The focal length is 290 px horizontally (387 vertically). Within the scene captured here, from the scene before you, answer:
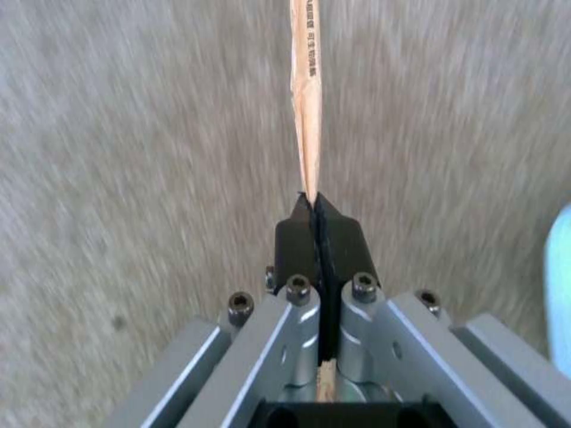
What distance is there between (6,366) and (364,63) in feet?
0.885

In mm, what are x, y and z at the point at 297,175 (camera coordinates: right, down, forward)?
(6, -17, 181)

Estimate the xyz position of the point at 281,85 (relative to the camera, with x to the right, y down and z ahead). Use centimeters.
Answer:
(-0.3, -5.9, 17.9)

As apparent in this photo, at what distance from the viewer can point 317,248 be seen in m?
0.117

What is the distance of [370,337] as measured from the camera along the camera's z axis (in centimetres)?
9.0

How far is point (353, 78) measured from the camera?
0.174m

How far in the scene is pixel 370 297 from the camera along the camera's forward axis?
9.3 centimetres

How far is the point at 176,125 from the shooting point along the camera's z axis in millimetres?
185

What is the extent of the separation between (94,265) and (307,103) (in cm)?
15.6

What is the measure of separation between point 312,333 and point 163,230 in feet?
0.418

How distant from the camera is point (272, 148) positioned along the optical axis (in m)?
0.179

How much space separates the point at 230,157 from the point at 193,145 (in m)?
0.025

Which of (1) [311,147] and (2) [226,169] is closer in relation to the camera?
(1) [311,147]

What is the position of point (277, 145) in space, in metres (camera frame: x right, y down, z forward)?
(-0.006, -0.031, 0.179)

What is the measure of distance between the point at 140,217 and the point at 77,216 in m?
0.042

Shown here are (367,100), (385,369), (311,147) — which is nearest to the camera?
(385,369)

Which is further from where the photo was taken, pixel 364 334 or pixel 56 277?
pixel 56 277

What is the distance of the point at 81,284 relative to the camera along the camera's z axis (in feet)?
0.601

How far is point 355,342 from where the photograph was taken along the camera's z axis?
0.093 m

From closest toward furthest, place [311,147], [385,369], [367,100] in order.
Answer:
[385,369] < [311,147] < [367,100]

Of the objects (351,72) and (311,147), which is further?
(351,72)

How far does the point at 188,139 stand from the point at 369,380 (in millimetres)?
148

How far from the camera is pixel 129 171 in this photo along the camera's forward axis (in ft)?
0.608
